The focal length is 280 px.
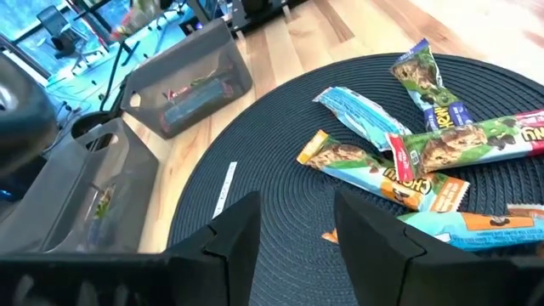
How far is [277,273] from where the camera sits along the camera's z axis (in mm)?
230

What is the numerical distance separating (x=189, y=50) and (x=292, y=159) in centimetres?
33.5

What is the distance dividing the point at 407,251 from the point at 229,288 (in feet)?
0.131

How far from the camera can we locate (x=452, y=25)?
328 mm

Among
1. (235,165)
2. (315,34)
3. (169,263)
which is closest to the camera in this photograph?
(169,263)

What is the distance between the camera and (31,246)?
33.7 cm

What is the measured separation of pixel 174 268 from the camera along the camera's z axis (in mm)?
35

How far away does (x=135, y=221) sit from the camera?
336 millimetres

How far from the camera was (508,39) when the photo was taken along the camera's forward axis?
0.279 m

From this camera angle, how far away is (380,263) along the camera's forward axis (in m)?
0.069

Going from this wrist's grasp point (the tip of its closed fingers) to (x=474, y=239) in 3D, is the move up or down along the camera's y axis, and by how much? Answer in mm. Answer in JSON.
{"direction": "down", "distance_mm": 29}

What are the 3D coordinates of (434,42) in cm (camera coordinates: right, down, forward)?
(19.1, -13.5, 32.3)

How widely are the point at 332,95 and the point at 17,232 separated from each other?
410mm

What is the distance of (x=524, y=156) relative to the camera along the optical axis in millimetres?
199

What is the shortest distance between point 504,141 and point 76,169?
52.3 cm

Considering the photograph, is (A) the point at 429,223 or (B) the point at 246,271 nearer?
(B) the point at 246,271

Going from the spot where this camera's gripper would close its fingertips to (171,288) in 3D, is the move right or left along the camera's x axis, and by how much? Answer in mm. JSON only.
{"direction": "left", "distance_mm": 23}

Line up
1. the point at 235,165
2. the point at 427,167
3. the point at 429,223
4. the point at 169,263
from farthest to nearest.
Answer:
the point at 235,165 → the point at 427,167 → the point at 429,223 → the point at 169,263

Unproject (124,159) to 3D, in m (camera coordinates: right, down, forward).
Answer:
(-0.199, 0.005, 0.365)

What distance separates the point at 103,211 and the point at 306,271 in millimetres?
274

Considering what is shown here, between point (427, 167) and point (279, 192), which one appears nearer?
point (427, 167)

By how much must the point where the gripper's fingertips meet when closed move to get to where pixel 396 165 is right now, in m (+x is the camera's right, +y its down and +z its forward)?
(0.086, -0.012, 0.106)

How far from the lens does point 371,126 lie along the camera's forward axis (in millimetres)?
258

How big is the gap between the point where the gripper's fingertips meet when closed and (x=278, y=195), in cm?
17.3

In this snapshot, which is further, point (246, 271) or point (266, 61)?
point (266, 61)

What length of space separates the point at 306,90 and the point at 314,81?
18 mm

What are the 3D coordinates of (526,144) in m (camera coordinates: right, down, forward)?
(0.176, -0.008, 0.189)
